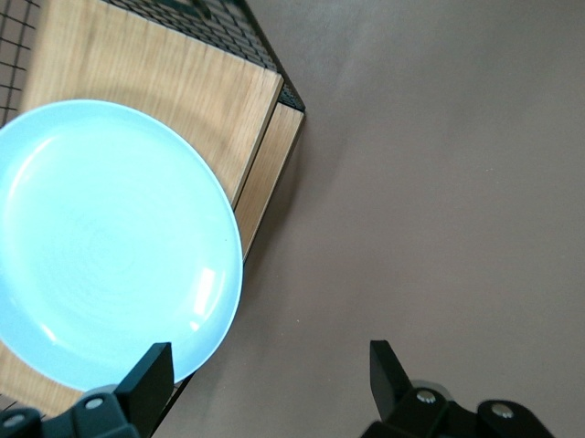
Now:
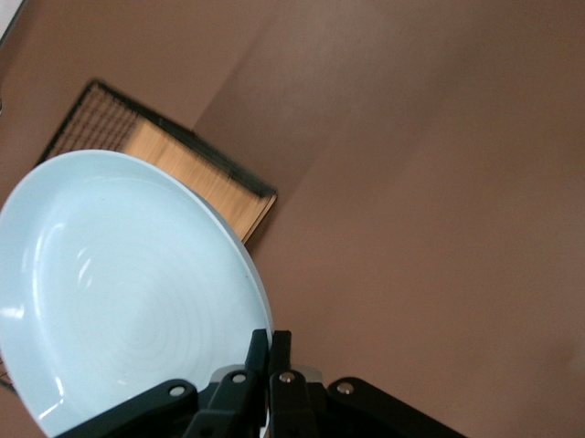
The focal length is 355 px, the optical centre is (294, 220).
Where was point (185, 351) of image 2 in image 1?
moved
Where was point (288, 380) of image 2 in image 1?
on the gripper
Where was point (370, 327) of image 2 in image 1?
[479, 281]
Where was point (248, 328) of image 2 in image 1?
moved
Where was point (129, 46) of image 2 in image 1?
out of view
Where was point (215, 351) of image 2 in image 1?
moved
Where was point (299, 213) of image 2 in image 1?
[343, 136]
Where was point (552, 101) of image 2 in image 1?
out of view
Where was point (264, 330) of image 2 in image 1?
on the gripper
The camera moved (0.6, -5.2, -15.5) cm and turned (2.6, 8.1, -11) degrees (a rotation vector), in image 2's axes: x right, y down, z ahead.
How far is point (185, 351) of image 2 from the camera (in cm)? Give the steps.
Same point in image 1: it moved, so can't triangulate
Depth ≈ 17.5 cm
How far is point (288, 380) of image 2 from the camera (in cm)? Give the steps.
Same point in image 1: it moves with the camera, so can't triangulate
Depth ≈ 11.5 cm
